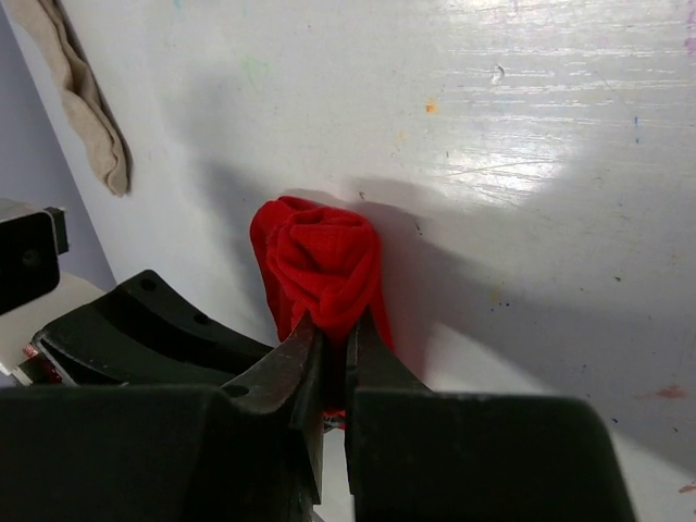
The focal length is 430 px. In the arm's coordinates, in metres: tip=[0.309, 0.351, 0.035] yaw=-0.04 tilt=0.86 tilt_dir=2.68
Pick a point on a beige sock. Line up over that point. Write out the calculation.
Beige sock: at (102, 147)
Where the gripper would land: (380, 289)
Error right in the image ≈ -0.282 m
Error up in the image ≈ -0.004 m
Image right, in the arm's axes = (cos(yaw), sin(yaw)) = (cos(-0.04), sin(-0.04)) = (0.999, -0.040)
Image up, in the arm's axes = (-sin(yaw), cos(yaw)) = (0.040, 0.999)
Move = error right × image right + error up × image up = -0.282 × (0.999, -0.040) + (-0.004) × (0.040, 0.999) = (-0.282, 0.007) m
Target = tip + move = (0.309, 0.351) + (-0.282, 0.007) = (0.027, 0.358) m
Length of the move = √((-0.282)² + 0.007²) = 0.282 m
Lined up already (within 0.02 m)? 0.282 ≥ 0.02, so no
